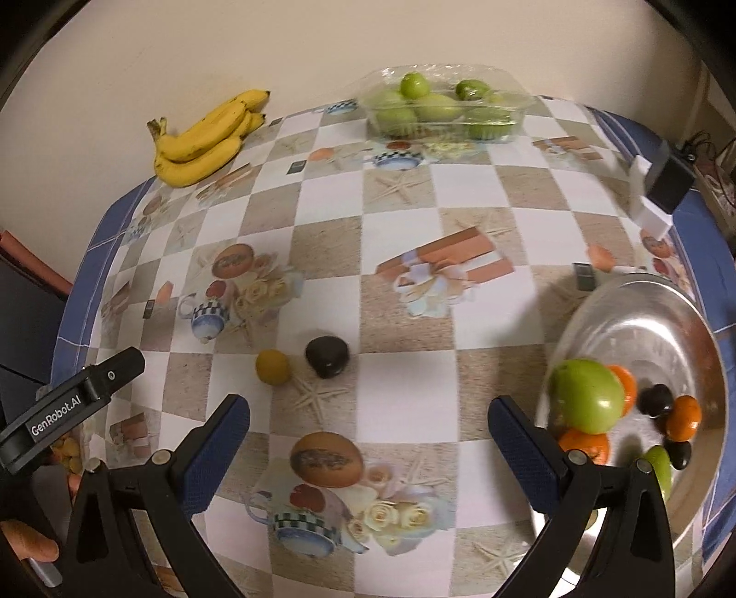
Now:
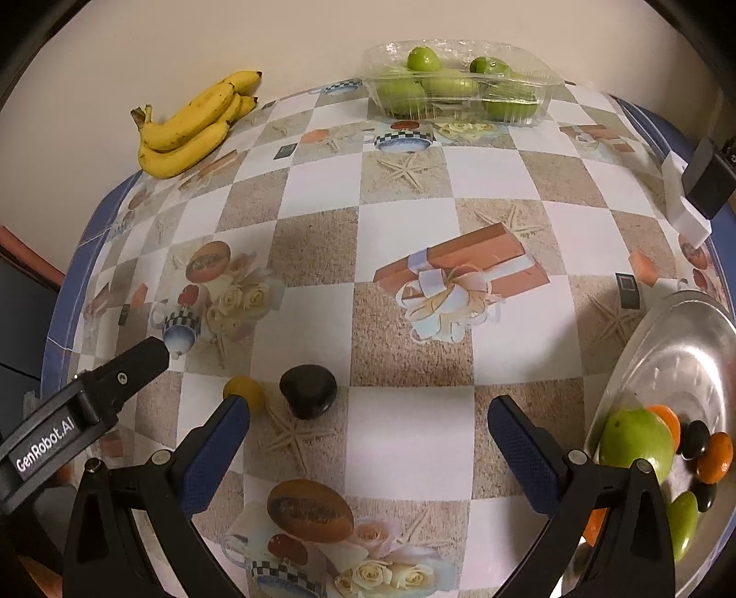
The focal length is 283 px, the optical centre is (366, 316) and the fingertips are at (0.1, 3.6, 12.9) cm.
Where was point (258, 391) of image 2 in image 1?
[285, 361]
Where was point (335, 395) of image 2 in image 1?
[347, 360]
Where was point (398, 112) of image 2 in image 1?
[392, 134]
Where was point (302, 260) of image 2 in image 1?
[317, 258]
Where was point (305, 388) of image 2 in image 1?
[326, 353]
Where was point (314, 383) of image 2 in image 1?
[333, 349]
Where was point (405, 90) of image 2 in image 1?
[399, 117]
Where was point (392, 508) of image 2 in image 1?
[395, 451]
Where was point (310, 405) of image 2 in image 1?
[328, 368]
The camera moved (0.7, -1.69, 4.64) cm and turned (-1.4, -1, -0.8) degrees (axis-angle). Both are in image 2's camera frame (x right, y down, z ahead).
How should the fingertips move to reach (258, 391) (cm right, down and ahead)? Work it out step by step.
In image 1: (285, 361)
Lens distortion: too large to triangulate
Estimated depth: about 14.7 cm
Right of the camera: about -6.1 cm
Down from the camera: about 4.2 cm
From the fingertips = (right, down, depth) - fingertips = (-6.1, 4.2, 14.7) - (0.1, 3.6, 12.9) = (-6.2, 0.6, 1.8) cm
Between the fingers? no
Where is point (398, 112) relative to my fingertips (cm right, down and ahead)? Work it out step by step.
In image 1: (392, 134)
Lens distortion: too large to triangulate
Estimated depth: about 21.4 cm
Right of the camera: about 2.9 cm
Down from the camera: about -19.2 cm
From the fingertips = (right, down, depth) - fingertips = (2.9, -19.2, 21.4) - (0.1, 3.6, 12.9) = (2.8, -22.8, 8.5) cm
Between the fingers? no
